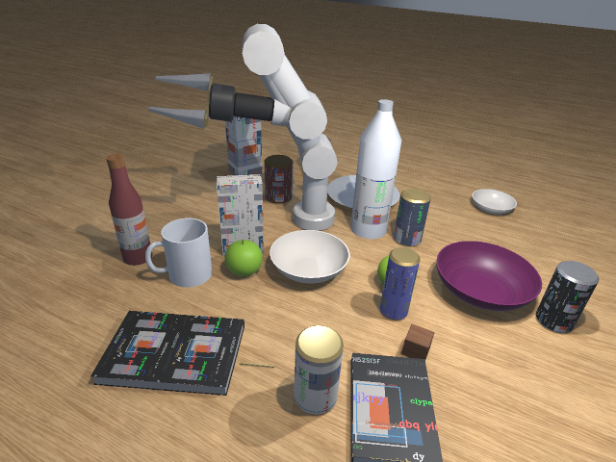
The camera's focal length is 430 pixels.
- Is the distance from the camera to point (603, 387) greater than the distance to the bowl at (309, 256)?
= No
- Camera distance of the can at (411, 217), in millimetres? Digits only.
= 947
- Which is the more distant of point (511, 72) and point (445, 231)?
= point (511, 72)
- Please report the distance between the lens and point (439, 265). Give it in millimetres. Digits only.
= 882
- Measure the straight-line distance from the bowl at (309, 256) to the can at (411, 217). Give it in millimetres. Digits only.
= 241
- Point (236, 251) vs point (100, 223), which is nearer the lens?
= point (236, 251)
